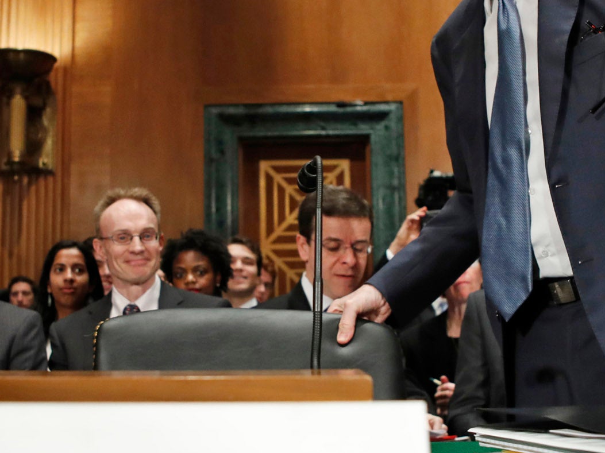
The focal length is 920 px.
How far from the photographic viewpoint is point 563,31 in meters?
1.37

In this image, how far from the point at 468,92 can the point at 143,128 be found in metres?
4.36

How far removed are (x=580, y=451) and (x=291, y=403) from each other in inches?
17.3

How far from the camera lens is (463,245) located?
1.54 meters

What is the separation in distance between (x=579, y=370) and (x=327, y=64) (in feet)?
15.0

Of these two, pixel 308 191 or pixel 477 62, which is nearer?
pixel 308 191

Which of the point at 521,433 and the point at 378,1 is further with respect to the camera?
the point at 378,1

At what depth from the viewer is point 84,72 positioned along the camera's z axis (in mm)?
5721

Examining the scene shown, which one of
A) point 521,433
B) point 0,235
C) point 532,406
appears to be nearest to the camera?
point 521,433

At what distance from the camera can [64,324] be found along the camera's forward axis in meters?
3.18

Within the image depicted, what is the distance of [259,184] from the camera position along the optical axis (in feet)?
19.2

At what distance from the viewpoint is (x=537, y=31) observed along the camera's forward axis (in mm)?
1418

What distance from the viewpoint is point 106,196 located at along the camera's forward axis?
3640 millimetres

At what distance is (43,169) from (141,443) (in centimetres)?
527

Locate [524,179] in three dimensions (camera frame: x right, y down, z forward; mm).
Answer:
(326, -69, 1362)

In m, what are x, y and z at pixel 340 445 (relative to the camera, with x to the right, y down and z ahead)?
(0.02, 0.12, 0.51)

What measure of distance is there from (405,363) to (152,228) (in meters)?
1.06

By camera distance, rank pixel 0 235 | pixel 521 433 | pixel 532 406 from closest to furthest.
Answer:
pixel 521 433, pixel 532 406, pixel 0 235

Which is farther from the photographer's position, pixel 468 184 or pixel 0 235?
pixel 0 235

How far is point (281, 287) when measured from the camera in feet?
19.2

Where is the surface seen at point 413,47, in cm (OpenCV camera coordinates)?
(69, -112, 573)

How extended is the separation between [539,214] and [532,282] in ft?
0.34

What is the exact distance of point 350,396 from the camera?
1.81 feet
